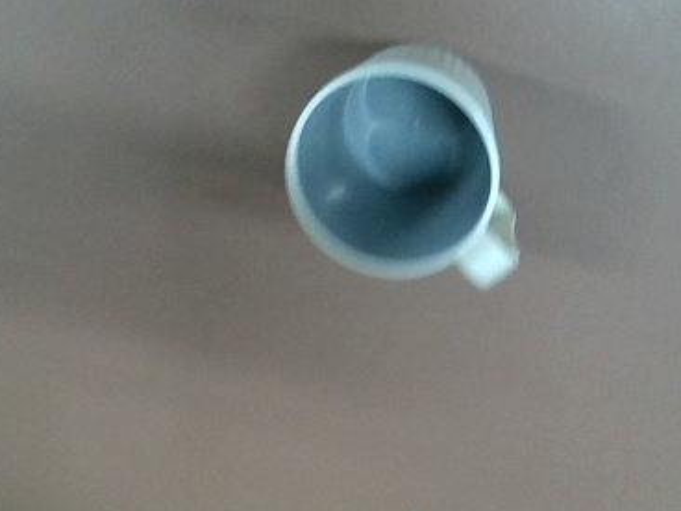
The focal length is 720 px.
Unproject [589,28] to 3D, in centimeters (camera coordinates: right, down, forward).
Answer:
(11.2, -10.2, 32.7)

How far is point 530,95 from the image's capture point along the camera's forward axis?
343 mm

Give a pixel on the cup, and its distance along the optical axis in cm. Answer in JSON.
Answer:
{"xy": [396, 165], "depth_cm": 36.3}

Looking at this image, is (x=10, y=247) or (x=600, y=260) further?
(x=10, y=247)

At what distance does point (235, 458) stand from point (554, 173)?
27.0 cm

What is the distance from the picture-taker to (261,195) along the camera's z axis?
390 mm

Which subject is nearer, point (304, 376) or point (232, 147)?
point (232, 147)

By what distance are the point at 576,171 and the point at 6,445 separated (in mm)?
422

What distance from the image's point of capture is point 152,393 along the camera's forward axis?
0.457 metres

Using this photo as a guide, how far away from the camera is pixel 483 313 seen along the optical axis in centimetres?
39.1

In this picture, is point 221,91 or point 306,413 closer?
point 221,91

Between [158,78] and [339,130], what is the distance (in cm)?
10.0

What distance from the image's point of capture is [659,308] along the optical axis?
1.214 ft

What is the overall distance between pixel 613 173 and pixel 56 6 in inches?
11.47

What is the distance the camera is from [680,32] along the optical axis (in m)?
0.320

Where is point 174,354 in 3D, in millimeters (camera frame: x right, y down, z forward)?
(-103, 62, 442)

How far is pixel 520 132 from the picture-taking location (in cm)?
35.1

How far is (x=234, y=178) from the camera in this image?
38.9cm
